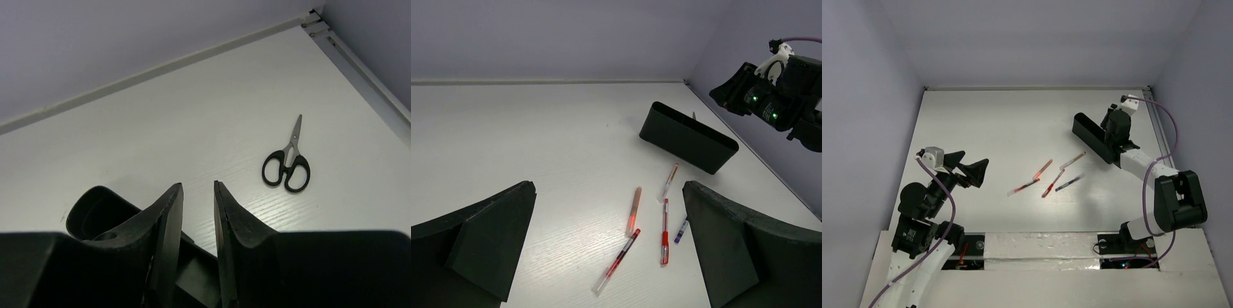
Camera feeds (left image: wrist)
Operator: The gripper tips — how far from the metal rail at (359, 64)? I need it in cm.
Robot: 39.3
Operator: What's the remaining forward stroke to the tray at (89, 208)? I need it in cm.
Robot: 3.9
Operator: Exercise: find the lateral displacement from the fingertips to the tray at (89, 208). I need it in cm. Use signs: + is right.
Robot: -10.9
